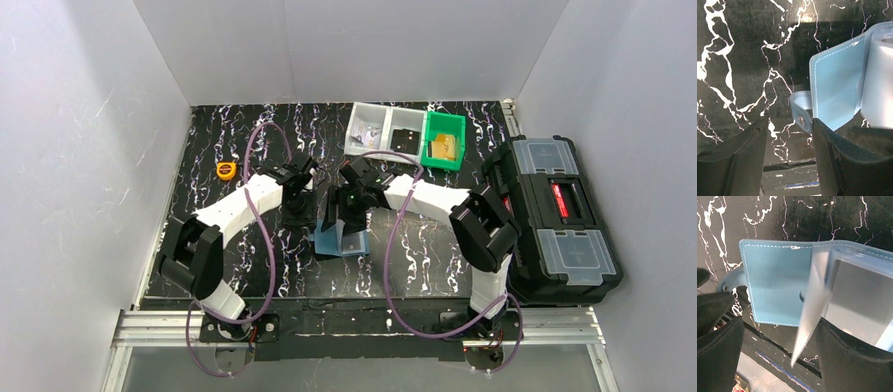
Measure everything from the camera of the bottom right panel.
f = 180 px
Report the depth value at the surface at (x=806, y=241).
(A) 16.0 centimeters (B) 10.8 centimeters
(A)
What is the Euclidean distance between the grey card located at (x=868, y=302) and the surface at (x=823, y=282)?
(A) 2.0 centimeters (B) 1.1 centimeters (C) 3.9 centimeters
(C)
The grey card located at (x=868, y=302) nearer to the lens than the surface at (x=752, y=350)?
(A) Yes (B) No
(A)
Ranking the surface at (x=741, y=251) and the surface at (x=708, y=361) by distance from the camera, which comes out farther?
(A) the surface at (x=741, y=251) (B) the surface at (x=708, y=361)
(A)
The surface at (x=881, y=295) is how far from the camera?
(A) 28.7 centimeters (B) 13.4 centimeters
(B)
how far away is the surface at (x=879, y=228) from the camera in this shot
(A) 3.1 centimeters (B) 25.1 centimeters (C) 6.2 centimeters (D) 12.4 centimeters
(D)
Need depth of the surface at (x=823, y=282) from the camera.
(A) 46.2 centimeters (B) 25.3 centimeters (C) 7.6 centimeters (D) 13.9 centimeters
(D)
